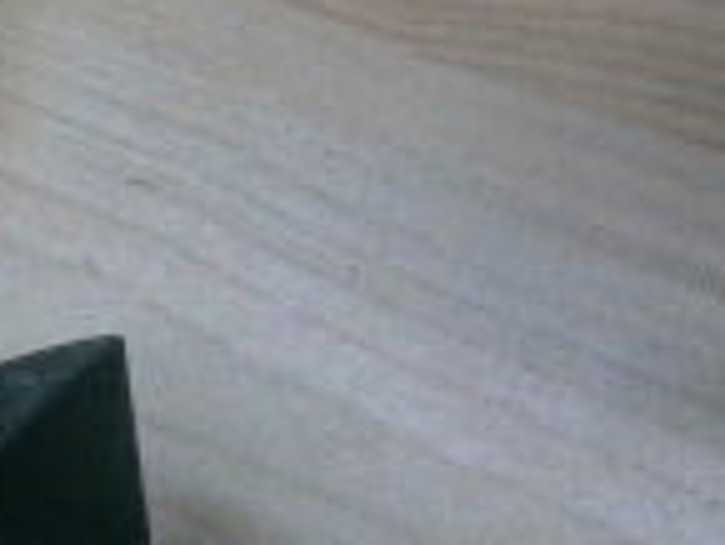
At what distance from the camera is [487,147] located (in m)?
0.116

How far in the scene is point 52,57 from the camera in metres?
0.133

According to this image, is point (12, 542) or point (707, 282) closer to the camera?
point (12, 542)

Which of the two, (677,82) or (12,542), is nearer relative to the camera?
(12,542)

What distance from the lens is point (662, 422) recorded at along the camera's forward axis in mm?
98

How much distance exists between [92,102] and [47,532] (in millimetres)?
65

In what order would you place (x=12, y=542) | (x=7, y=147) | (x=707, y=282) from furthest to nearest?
1. (x=7, y=147)
2. (x=707, y=282)
3. (x=12, y=542)

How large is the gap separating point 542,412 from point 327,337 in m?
0.023

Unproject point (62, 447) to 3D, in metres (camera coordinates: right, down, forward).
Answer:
(-0.019, 0.012, 0.077)

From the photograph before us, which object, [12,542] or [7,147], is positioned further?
[7,147]

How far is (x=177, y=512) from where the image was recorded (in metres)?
0.103

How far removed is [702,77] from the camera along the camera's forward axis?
0.116m

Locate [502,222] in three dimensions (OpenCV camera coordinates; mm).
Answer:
(15, -5, 111)

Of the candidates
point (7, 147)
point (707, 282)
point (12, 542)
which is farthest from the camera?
point (7, 147)

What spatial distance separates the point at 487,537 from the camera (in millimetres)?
96

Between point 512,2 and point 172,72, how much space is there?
39 mm

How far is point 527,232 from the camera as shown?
110 millimetres

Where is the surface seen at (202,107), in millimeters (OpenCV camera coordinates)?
(-17, -18, 125)

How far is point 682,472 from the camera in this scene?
9.5 cm

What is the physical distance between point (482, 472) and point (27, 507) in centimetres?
4.1

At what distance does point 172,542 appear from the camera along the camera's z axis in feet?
0.335

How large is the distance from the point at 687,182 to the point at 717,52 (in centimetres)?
1.8
